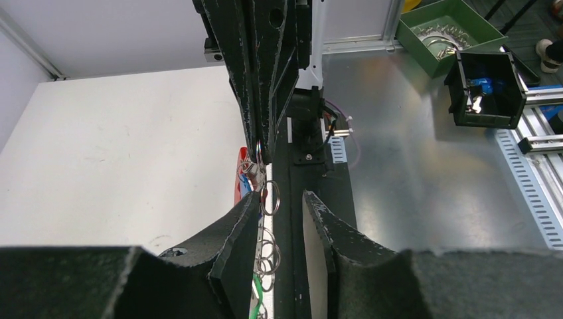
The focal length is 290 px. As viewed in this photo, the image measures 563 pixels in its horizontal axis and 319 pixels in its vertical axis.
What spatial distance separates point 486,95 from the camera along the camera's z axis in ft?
2.252

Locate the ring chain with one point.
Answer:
[270,198]

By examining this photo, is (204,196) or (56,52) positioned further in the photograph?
(56,52)

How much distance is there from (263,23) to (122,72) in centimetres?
91.4

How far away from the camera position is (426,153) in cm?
63.3

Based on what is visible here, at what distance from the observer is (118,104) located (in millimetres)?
776

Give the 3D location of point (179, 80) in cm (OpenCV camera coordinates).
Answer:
(-29.6, -23.1, 80.4)

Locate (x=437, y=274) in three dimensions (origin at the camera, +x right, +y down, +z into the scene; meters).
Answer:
(0.017, 0.013, 0.032)

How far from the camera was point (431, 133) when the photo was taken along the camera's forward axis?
65.6cm

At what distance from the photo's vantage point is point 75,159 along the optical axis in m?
0.697

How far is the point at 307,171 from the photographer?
62.9cm

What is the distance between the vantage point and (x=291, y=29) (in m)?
0.183

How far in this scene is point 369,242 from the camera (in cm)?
8.4

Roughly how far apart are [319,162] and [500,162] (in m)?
0.386

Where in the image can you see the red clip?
(237, 192)

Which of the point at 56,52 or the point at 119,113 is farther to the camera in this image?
the point at 56,52

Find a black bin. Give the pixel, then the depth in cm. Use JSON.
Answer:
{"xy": [488, 90], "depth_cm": 68.5}

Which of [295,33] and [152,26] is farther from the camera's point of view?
[152,26]

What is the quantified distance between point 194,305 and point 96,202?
27.96 inches

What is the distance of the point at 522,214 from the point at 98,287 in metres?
0.714
